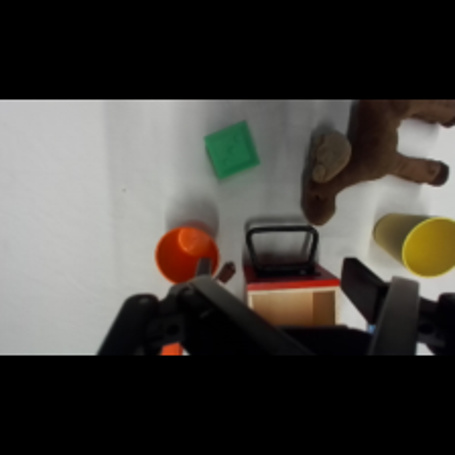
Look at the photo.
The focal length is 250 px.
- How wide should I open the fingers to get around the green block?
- The green block: about 0.053 m.
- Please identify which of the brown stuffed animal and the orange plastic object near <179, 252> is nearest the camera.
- It's the brown stuffed animal.
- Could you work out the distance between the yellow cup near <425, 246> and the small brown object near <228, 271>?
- About 0.288 m, straight-line.
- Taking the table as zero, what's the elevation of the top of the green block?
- Its top is 0.051 m up.
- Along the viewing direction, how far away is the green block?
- Roughly 0.309 m.
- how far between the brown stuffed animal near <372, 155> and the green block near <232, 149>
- I'd say 0.177 m.
